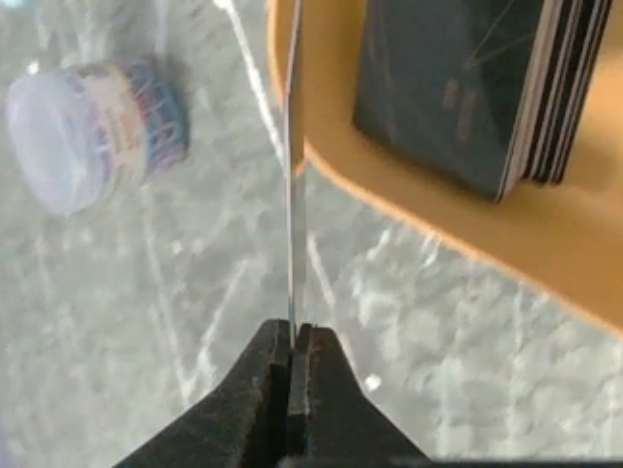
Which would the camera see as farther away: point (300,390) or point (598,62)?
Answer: point (598,62)
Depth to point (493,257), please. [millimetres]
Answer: 207
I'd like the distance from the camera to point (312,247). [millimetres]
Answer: 331
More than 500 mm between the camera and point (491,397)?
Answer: nope
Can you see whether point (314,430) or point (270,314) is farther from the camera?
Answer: point (270,314)
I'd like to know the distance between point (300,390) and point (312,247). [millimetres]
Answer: 224
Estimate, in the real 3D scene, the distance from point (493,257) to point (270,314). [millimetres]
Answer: 177
